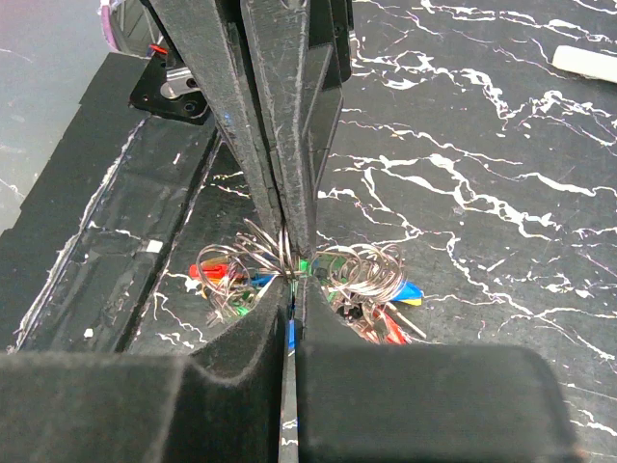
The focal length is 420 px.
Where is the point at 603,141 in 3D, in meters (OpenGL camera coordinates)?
(0.262, 0.080, -0.363)

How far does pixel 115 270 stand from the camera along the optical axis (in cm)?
30.9

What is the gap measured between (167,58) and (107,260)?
18.3cm

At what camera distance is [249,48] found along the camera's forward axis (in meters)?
0.12

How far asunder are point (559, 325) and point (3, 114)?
48.1 centimetres

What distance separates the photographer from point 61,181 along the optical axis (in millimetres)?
335

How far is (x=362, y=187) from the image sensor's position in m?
0.34

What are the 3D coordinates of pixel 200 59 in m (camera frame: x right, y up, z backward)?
(-0.031, 0.049, -0.120)

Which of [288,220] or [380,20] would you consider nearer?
[288,220]

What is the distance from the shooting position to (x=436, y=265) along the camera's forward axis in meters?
0.31

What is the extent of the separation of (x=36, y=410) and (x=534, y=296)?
333 millimetres

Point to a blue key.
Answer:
(290, 336)

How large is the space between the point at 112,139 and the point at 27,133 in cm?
7.3

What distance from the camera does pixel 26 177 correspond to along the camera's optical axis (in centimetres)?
33.7

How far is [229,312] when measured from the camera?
0.29 metres

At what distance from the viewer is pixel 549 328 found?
29.5cm

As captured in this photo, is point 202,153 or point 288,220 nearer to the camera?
point 288,220

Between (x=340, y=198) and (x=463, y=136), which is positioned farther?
(x=463, y=136)
